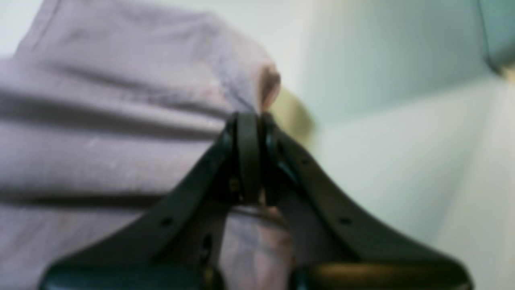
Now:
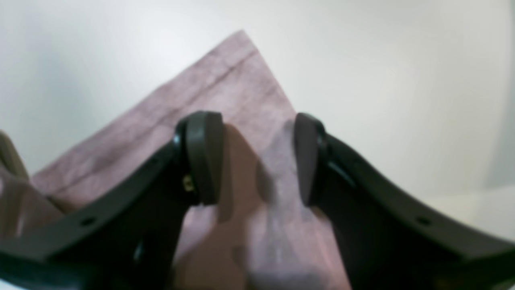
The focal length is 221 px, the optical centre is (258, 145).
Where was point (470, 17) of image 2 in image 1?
[254, 35]
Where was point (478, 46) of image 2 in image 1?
[263, 52]
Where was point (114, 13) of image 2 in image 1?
out of view
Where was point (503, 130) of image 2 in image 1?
[290, 103]
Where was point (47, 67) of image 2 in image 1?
out of view
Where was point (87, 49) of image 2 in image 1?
out of view
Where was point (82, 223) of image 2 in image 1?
on the gripper
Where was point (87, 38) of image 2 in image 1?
out of view
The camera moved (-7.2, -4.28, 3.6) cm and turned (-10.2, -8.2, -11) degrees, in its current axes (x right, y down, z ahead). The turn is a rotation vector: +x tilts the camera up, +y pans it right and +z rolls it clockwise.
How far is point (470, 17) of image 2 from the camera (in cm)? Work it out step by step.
Same point in image 1: (254, 35)
Lens distortion: too large to triangulate
Depth by eye ≈ 11.3 cm
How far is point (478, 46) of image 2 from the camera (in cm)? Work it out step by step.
Same point in image 1: (263, 52)
Lens distortion: small
Without the rotation = (263, 52) rotated by (10.2, 8.2, 11) degrees = (321, 5)
Shift in x = 321 - 478 = -157 px
Pixels from centre = 321 - 258 = 63 px
Depth = (focal length * move right - pixels from centre * move ahead) / shift = (221 * (-7.2) - 63 * 3.6) / (-157) = (-1591.2 - 226.8) / (-157) = -1818 / (-157) = 11.6 cm
